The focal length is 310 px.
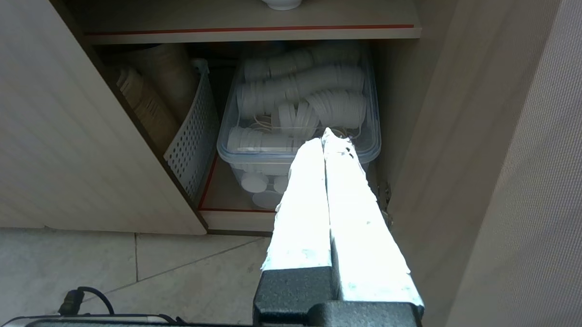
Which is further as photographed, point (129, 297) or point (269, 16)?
point (129, 297)

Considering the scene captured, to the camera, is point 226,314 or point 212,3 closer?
point 212,3

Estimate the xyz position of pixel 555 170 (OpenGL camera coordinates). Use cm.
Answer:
(16.6, -0.5, -18.9)

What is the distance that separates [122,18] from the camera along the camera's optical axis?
19.03 inches

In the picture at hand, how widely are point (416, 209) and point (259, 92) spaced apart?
0.410m

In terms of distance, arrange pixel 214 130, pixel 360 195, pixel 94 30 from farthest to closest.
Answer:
pixel 214 130, pixel 94 30, pixel 360 195

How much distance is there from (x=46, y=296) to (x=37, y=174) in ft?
1.166

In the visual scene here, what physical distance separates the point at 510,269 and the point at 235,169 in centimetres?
48.3

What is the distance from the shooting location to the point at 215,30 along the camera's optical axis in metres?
0.446

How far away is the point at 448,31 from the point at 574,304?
10.37 inches

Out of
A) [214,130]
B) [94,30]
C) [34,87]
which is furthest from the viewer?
[214,130]

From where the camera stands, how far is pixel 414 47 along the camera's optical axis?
43.8 centimetres

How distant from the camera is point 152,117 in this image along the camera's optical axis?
0.591 metres

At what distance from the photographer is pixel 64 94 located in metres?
0.398

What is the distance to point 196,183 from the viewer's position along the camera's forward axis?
0.759 metres

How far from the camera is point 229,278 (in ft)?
2.393

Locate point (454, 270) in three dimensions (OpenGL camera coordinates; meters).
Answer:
(0.178, -0.116, -0.331)

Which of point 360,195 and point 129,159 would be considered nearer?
point 360,195

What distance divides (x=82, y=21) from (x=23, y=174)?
306mm

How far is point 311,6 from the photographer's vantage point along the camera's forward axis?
0.462 meters

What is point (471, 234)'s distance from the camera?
293 mm

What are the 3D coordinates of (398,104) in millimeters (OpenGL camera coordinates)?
(182, 101, -522)

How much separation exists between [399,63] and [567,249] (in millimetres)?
396
